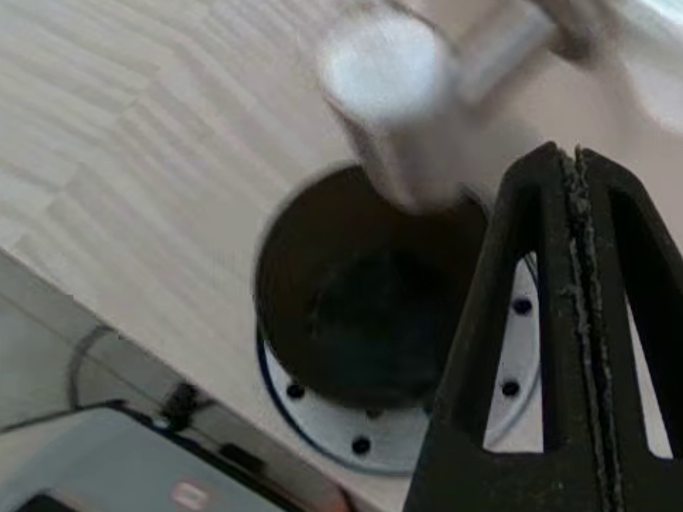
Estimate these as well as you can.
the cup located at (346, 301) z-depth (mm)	271
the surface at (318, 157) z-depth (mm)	448
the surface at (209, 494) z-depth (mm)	922
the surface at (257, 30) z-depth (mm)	463
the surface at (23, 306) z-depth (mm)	1233
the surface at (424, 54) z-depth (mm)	162
